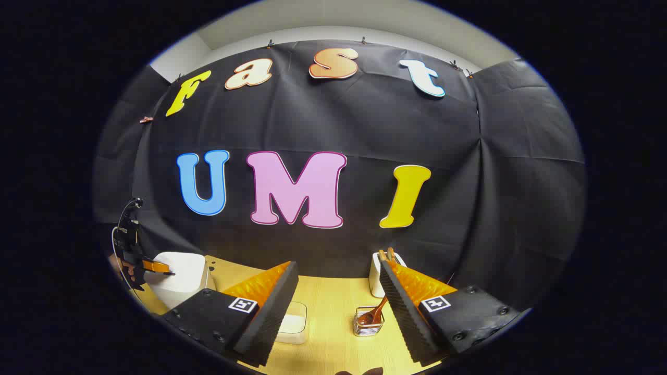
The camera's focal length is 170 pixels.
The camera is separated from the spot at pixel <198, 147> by 49.8 cm.
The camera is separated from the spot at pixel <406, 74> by 50.8 cm.
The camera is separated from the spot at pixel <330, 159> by 55.2 cm.
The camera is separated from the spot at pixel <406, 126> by 55.3 cm.
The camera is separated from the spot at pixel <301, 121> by 53.1 cm.
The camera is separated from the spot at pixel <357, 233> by 63.8 cm.
